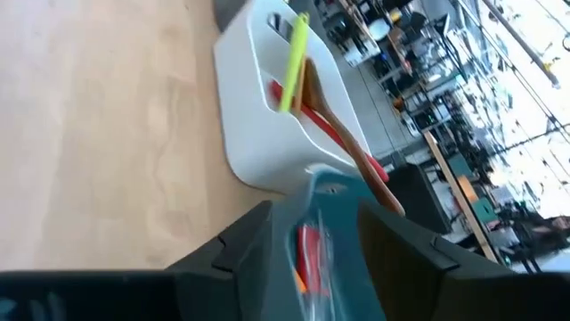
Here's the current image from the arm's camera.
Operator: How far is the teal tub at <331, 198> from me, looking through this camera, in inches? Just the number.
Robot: 10.8
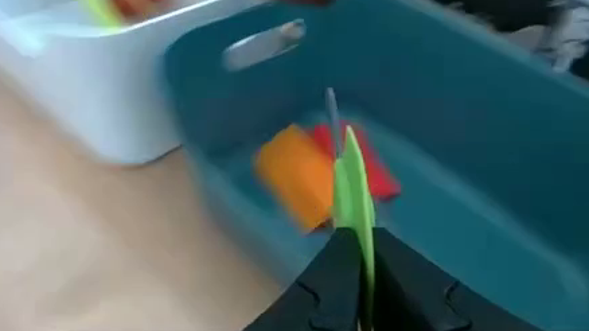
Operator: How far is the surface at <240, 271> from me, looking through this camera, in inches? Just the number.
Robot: 7.8
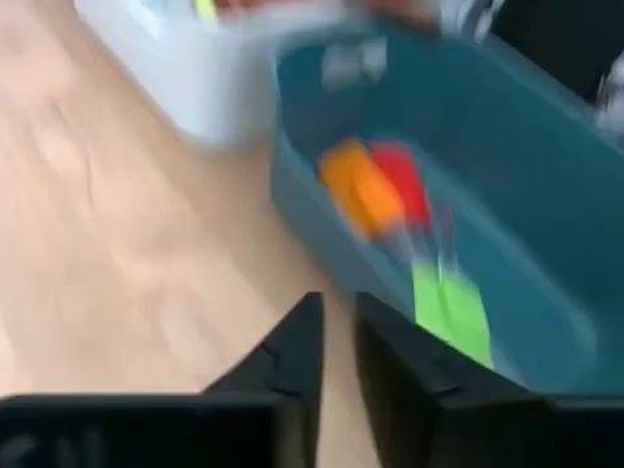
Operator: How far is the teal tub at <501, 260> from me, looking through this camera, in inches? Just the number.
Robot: 9.8
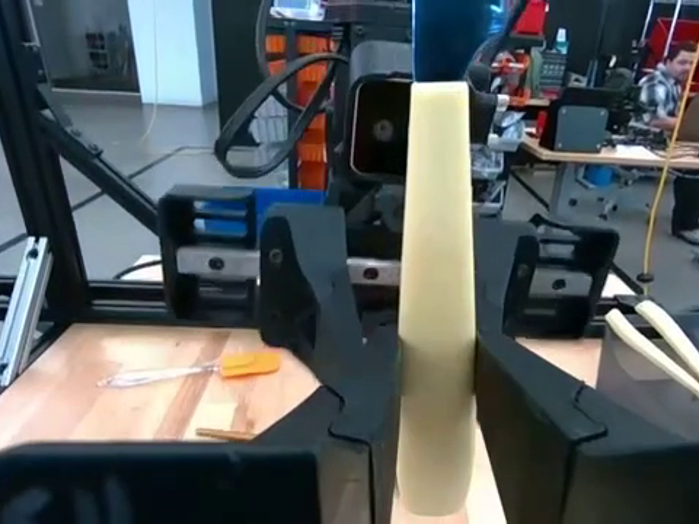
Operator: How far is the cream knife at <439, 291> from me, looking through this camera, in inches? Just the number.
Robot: 3.8
